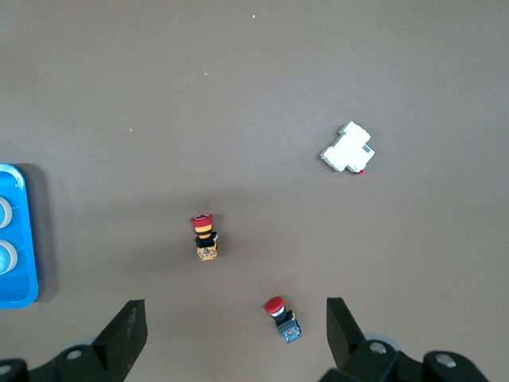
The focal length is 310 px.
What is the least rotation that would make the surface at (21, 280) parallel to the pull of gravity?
88°
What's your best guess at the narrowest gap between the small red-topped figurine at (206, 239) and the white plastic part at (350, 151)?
21 cm
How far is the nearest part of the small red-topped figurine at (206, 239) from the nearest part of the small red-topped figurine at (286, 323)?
13 cm
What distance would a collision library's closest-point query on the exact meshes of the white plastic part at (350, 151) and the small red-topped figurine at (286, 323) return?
25 cm
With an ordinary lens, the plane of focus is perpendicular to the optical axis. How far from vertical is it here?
84°
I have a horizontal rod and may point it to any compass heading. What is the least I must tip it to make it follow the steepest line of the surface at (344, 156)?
1°
